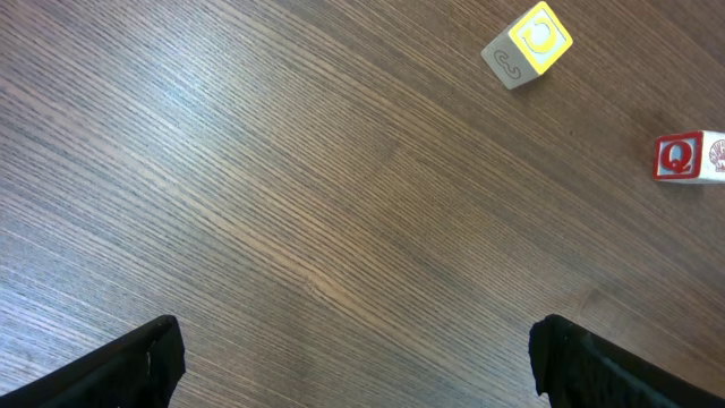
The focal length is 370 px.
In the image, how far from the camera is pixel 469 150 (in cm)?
22.6

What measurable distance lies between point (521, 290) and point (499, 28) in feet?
0.544

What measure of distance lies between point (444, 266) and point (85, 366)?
0.614 feet

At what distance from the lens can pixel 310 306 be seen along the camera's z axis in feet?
0.689

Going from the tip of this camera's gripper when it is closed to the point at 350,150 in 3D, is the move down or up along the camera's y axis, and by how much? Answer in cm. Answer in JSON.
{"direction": "up", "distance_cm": 6.5}

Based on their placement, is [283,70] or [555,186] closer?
[283,70]

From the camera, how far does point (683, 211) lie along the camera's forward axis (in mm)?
257

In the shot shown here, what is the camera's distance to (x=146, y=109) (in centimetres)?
19.3

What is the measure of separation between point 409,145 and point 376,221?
1.93 inches

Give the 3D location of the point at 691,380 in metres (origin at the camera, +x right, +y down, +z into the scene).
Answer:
(0.233, 0.125, 0.260)

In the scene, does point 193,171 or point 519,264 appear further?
point 519,264

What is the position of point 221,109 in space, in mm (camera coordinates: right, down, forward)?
(-78, -52, 199)

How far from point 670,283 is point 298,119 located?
0.906 feet

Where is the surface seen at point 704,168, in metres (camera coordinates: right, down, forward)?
(0.208, -0.023, 0.223)

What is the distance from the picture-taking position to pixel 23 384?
18.4cm

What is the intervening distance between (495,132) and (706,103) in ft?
0.544

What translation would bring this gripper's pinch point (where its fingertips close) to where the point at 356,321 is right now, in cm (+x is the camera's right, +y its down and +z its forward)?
(-0.4, 3.4, 12.0)

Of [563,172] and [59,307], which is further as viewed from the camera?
[563,172]

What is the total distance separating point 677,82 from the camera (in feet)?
0.833

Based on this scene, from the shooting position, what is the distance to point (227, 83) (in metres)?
0.200

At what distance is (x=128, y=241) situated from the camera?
19.2 centimetres

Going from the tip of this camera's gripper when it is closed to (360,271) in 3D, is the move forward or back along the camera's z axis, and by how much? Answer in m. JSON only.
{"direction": "forward", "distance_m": 0.120}

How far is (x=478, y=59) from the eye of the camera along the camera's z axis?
0.742 feet

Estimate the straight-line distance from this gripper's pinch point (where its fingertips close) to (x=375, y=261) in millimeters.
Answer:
121

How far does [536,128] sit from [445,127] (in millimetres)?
62
